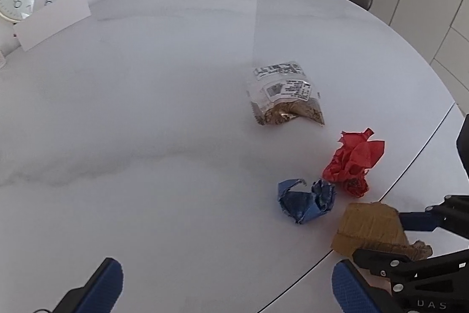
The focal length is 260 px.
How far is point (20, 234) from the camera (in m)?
0.230
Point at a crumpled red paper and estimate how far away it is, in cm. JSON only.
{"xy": [354, 161], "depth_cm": 22.1}
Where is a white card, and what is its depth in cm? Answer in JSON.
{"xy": [52, 24], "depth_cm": 41.3}
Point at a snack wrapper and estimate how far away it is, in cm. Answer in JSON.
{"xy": [287, 93], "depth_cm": 27.2}
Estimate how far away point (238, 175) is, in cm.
26.3
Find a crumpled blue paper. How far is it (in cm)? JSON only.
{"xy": [305, 199], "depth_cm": 22.0}
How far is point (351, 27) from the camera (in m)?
0.426
